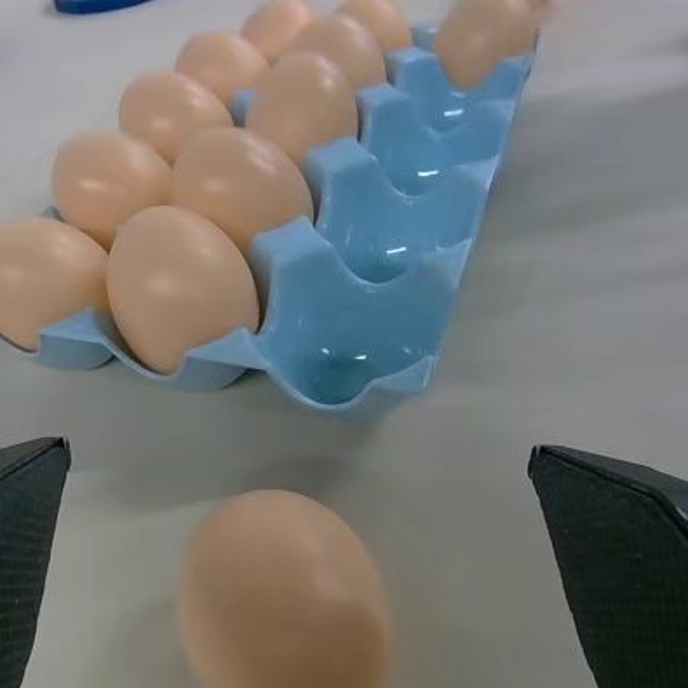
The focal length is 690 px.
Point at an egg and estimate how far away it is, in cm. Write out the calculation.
Pixel: (281, 601)
Edges: (184, 643), (382, 587)
Size in the image = √((382 - 184)² + (643 - 587)²) = 206 px
Physical size ≈ 3.7 cm
Distance from the camera = focal length · physical size / size in the image = 690 · 3.7 / 206 = 12.4 cm
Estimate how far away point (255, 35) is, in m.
0.313
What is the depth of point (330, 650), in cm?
11.2
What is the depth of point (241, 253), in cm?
19.1
